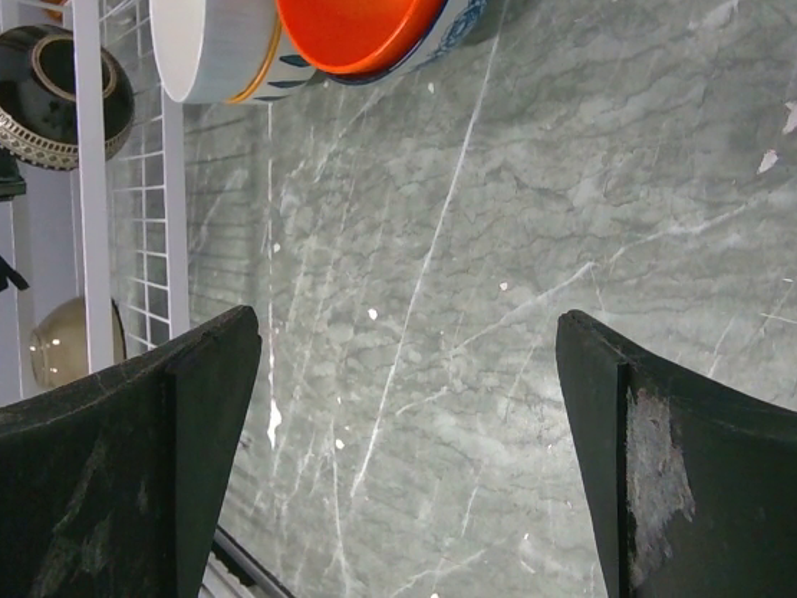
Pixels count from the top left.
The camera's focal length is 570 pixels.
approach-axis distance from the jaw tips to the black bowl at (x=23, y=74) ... 29.1 cm
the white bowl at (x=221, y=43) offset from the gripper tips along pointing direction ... 17.4 cm
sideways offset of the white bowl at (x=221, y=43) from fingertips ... left: 10.0 cm
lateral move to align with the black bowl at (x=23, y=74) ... left: 30.7 cm
